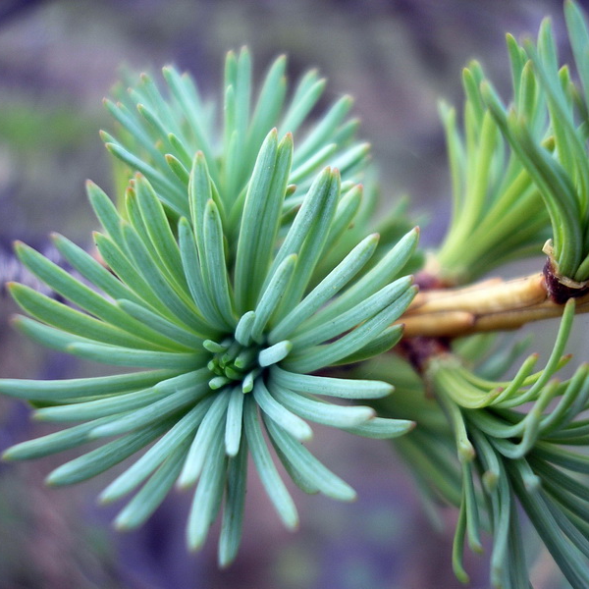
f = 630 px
What's the actual width across the spruce sprig @ (211, 345)?
Roughly 3.9 centimetres

The spruce sprig @ (211, 345) — depth?
Roughly 5.4 centimetres

